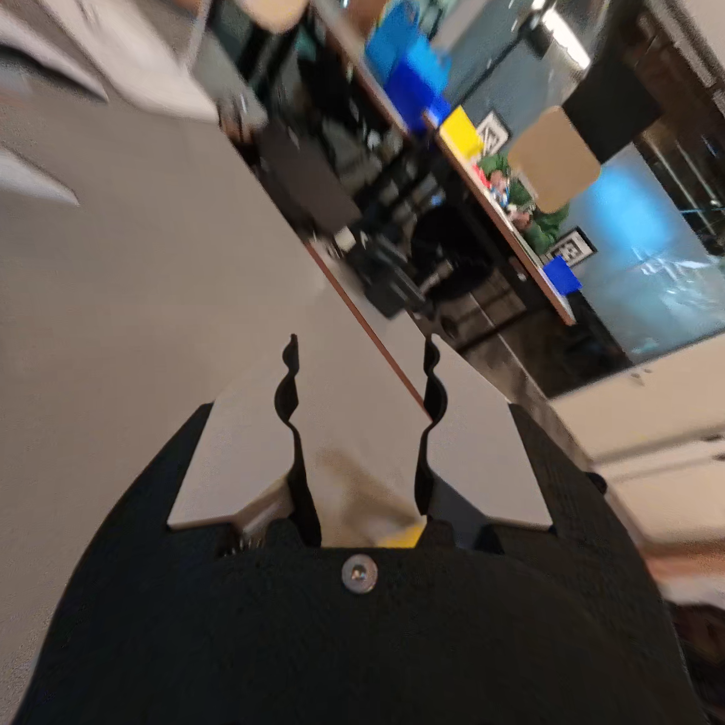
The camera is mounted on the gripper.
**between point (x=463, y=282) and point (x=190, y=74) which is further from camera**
point (x=463, y=282)

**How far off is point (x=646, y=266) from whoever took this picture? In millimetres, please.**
about 2947 mm

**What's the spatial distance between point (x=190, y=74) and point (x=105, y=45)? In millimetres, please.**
about 138 mm

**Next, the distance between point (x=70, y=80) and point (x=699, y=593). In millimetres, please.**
about 4993 mm

